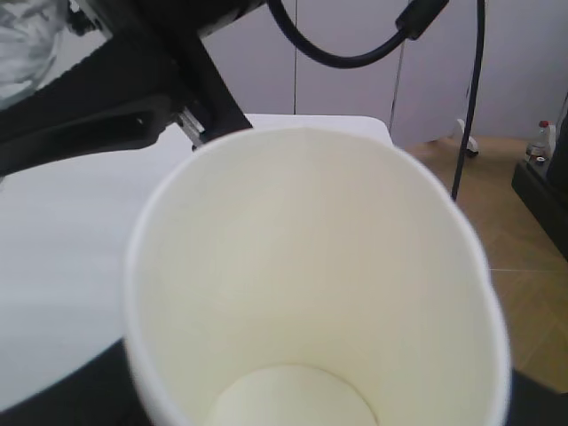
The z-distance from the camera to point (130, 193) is 0.40 m.
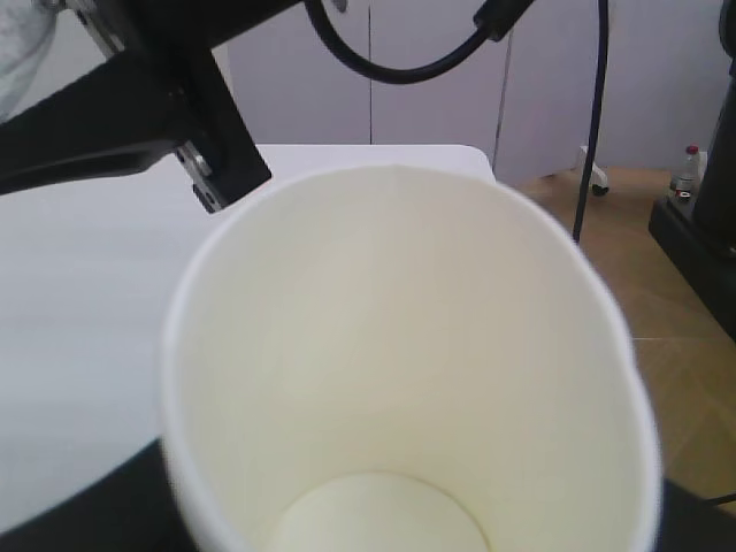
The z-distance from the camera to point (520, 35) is 1.88 m.
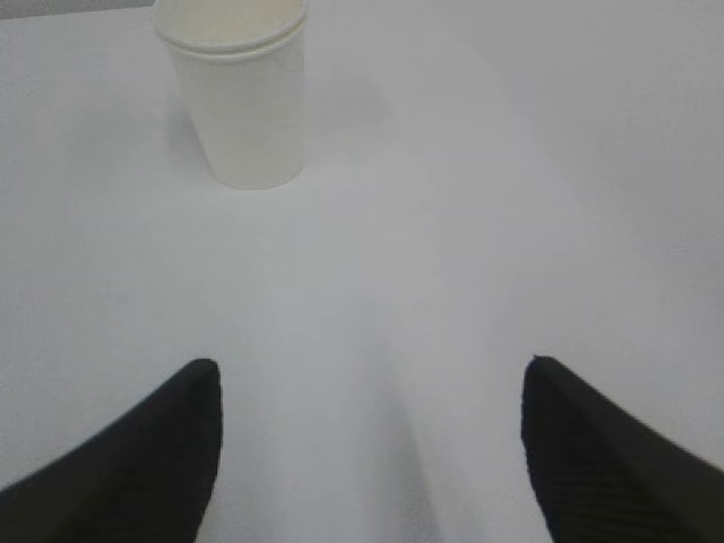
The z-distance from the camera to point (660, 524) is 0.07 m.
